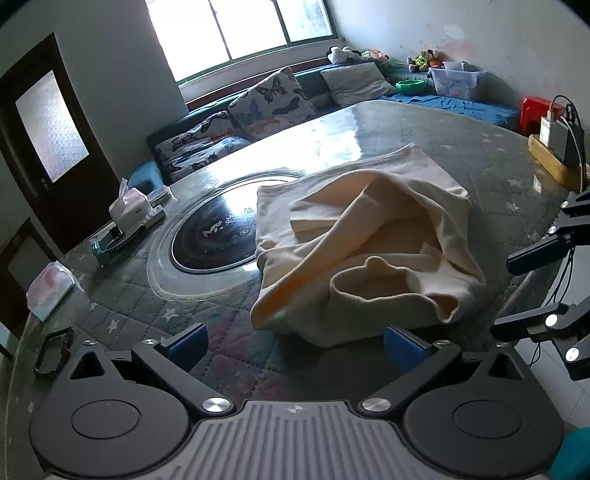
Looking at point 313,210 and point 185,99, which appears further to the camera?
point 185,99

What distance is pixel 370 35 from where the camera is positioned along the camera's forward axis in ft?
7.154

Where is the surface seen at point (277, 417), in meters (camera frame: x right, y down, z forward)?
(-0.004, 0.035, 0.054)

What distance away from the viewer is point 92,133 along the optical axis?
156.8cm

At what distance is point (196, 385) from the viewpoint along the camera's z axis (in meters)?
0.068

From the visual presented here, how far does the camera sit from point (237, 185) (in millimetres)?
522

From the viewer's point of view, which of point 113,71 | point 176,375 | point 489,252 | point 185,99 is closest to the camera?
point 176,375

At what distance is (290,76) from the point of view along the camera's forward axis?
1.883 metres

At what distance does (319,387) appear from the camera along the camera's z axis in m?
0.198

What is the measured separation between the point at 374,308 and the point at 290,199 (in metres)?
0.266

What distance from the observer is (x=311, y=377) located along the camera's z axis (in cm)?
20.6

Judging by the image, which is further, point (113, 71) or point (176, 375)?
point (113, 71)

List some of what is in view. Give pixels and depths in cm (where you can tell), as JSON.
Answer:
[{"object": "cream garment", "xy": [369, 255]}, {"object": "round black inset", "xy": [218, 236], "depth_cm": 40.7}]

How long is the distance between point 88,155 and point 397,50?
3.091m

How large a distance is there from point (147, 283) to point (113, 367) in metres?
0.340

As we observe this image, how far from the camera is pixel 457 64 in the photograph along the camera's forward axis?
56.77 inches

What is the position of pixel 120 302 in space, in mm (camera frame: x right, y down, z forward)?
(-267, 65, 352)

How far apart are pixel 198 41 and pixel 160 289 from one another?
300.4 cm
